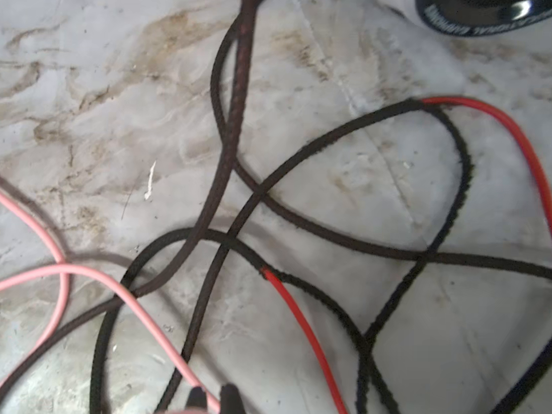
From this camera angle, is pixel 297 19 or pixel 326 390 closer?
pixel 326 390

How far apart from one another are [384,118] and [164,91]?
10.7 cm

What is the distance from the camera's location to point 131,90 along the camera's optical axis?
6.53 inches

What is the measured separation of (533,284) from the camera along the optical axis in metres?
0.16

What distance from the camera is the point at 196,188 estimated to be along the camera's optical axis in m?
0.16

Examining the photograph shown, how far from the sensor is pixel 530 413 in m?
0.15

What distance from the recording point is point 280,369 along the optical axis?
0.15m

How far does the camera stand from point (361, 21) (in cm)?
17.5

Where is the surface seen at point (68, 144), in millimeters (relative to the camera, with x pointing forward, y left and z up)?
(161, 109, 31)

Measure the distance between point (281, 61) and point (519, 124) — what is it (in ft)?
0.35

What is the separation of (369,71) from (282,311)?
0.370 ft

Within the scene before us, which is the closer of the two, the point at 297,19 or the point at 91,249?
the point at 91,249

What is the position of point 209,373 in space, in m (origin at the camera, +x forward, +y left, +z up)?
(0.149, 0.031, -0.070)

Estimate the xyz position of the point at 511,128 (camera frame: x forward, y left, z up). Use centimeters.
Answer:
(16.8, -9.8, 3.2)

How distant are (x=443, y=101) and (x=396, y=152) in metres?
0.03

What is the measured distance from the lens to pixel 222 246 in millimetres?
153

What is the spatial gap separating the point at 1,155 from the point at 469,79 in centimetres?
23.4

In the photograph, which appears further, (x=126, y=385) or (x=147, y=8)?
(x=147, y=8)

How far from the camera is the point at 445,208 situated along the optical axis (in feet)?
0.54

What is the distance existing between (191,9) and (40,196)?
0.12 meters

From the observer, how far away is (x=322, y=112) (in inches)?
6.63
